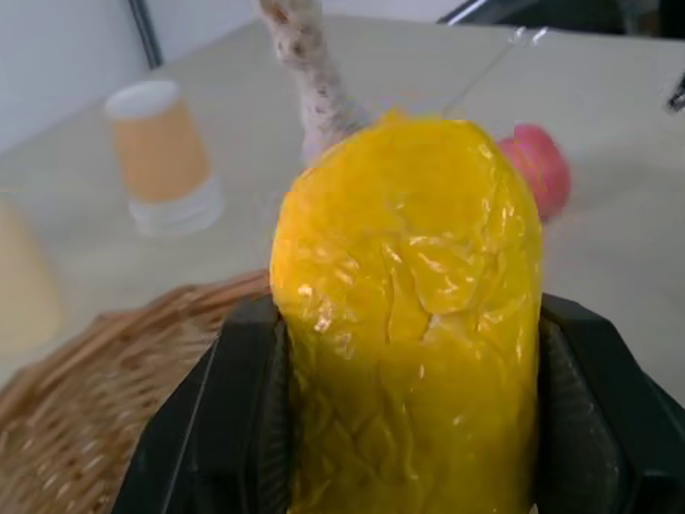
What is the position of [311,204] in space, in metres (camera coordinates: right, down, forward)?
(-0.004, -0.007, 0.083)

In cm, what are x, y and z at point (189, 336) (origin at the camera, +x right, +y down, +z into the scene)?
(-5.9, 3.1, 22.9)

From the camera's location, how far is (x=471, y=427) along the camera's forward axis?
0.243 feet

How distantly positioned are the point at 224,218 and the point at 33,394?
27.1 centimetres

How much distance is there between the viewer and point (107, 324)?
20.9 cm

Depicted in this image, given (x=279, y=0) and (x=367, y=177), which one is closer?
(x=367, y=177)

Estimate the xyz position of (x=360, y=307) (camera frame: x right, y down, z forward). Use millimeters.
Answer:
(2, 7, 76)

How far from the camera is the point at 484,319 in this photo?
0.075 metres

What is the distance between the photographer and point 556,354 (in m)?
0.077

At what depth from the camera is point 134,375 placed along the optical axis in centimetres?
22.3

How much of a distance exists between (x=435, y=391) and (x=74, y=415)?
0.176 m

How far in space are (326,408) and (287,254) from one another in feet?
0.072

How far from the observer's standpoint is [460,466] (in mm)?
75

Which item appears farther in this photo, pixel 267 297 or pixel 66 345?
pixel 66 345

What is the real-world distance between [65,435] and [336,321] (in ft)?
0.556

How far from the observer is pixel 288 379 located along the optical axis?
8.0 centimetres

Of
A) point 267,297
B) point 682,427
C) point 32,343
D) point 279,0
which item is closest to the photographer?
point 682,427

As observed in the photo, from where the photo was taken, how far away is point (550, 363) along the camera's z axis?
0.079 meters

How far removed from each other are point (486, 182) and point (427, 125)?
13 mm

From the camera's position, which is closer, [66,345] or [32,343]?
[66,345]

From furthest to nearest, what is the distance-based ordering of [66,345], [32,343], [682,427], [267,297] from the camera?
[32,343] > [66,345] > [267,297] > [682,427]

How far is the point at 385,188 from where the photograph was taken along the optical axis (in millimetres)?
81
